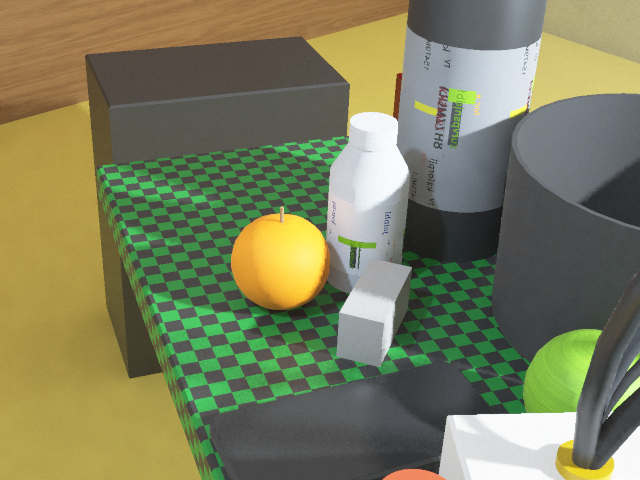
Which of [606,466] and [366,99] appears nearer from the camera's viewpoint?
[606,466]

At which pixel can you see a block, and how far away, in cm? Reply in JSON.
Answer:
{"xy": [373, 312], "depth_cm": 57.1}

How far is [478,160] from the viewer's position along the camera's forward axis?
0.643 meters

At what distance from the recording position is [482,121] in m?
0.629

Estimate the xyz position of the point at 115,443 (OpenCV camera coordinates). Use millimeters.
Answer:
(-374, 372, 1787)

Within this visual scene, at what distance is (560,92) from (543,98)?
0.092 metres

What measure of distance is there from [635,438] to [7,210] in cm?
228.0

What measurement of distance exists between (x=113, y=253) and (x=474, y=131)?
53.08 inches

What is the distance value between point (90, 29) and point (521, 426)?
110.41 inches

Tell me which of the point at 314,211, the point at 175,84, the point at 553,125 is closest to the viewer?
the point at 553,125

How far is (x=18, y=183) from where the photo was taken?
2.623 meters

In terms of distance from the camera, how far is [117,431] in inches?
71.43

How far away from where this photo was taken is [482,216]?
66.8 centimetres

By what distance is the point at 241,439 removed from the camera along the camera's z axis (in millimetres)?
510

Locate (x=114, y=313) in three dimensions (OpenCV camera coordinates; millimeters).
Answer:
(-424, 152, 2017)

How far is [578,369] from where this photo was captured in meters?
0.489

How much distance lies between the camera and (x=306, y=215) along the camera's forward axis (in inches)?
28.80

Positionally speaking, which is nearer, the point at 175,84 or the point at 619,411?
the point at 619,411
